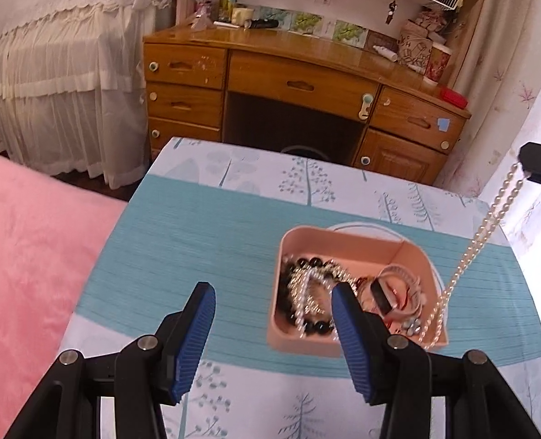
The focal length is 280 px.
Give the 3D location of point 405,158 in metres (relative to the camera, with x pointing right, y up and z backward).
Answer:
(0.487, 0.220, -0.926)

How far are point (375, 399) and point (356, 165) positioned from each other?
39.39 inches

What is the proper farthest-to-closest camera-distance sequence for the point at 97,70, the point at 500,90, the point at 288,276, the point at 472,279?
the point at 97,70, the point at 500,90, the point at 472,279, the point at 288,276

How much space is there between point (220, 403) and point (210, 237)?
7.37 inches

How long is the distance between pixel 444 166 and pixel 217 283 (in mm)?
992

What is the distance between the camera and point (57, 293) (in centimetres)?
34.8

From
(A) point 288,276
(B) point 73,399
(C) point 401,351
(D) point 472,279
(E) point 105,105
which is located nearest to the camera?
(B) point 73,399

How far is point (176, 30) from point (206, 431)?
114.2cm

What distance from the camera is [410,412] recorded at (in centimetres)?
4.8

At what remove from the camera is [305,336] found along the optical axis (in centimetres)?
25.2

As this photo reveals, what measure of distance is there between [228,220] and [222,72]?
69.1 centimetres

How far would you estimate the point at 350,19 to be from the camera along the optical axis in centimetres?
103.5

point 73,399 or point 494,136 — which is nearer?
point 73,399

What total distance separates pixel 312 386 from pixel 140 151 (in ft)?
3.843

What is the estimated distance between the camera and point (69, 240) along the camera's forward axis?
0.419 meters

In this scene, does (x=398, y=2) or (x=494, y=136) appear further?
(x=398, y=2)

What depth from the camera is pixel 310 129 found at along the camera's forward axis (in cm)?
93.8

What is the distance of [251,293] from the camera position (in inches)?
11.28

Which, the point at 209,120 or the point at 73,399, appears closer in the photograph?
the point at 73,399

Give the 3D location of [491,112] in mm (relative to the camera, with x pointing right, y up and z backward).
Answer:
(697, 331, -640)

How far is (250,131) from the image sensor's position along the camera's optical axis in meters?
0.985

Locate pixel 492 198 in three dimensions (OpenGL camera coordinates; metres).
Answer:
(0.621, 0.055, -0.610)

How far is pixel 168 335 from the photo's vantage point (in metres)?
0.082
